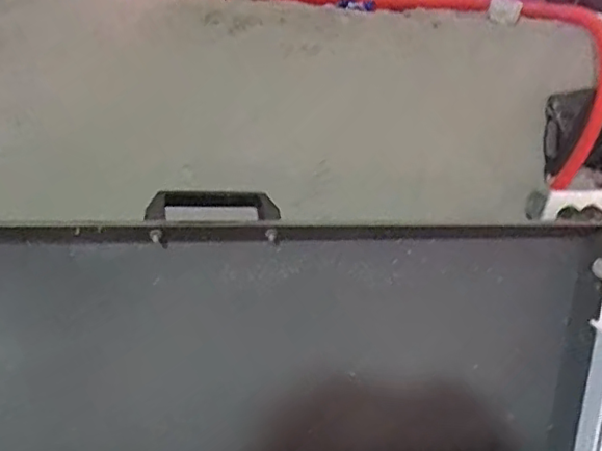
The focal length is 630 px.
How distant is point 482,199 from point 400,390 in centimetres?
32.6

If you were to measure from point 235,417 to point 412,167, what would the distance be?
415mm

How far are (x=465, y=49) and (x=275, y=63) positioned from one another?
0.266m

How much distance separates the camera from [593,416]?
0.774 m

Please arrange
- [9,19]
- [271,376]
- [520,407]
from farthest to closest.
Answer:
[520,407] → [271,376] → [9,19]

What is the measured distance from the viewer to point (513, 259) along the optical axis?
0.741m

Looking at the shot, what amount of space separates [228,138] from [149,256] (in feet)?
0.655

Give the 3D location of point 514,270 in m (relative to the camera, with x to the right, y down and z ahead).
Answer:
(0.251, 0.053, 0.745)

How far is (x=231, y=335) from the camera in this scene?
0.665m

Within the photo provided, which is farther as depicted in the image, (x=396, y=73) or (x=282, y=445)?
(x=396, y=73)

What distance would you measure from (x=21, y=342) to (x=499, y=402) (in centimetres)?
54.9

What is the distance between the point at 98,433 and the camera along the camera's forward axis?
654 mm

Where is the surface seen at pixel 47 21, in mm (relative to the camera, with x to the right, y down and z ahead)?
(-252, -203, 623)

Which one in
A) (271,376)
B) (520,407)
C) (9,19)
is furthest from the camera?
(520,407)

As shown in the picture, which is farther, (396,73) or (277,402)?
(396,73)

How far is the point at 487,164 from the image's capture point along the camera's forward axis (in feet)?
2.977

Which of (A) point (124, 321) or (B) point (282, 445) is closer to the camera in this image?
(A) point (124, 321)

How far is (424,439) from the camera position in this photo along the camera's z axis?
76.0 cm

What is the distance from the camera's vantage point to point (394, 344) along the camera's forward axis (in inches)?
28.88

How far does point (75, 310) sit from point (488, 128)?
0.598 meters

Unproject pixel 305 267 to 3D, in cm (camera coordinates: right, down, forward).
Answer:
(0.4, 4.4, 66.6)

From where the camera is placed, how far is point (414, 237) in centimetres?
70.6

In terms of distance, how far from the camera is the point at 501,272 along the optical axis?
0.743 meters
